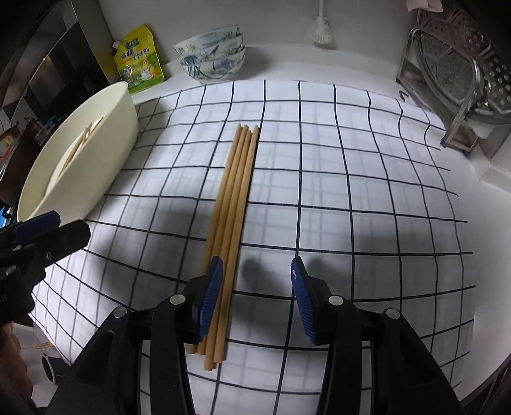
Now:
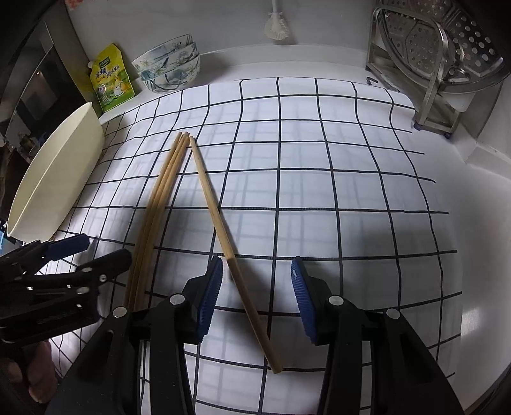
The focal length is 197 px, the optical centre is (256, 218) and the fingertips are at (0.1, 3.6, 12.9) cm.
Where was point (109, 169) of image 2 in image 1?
[151, 155]
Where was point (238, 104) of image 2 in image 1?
[296, 104]
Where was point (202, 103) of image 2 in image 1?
[257, 97]
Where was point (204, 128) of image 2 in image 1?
[264, 123]
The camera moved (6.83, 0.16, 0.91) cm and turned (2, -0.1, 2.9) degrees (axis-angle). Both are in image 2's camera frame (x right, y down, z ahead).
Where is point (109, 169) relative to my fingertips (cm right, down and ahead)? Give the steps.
Match in image 1: (151, 155)
Lens distortion: too large to triangulate
Depth by eye ≈ 21.6 cm
Right of the camera ≈ -21.0 cm
Down from the camera ≈ -6.8 cm
From the fingertips = (right, down, depth) - fingertips = (-21.0, -6.8, 21.6) - (0.1, 3.6, 12.9) = (-21.1, -10.4, 8.7) cm
If I closed now, would that point be between the fingertips? no
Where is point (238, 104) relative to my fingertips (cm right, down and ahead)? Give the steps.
Match in image 1: (296, 104)
Lens distortion: too large to triangulate
Depth by eye ≈ 22.2 cm
Right of the camera ≈ -2.3 cm
Down from the camera ≈ -14.6 cm
From the fingertips = (right, down, depth) - fingertips = (-2.3, -14.6, 22.2) - (0.1, 3.6, 12.9) = (-2.4, -18.2, 9.3) cm
If I closed now, would that point be between the fingertips? no
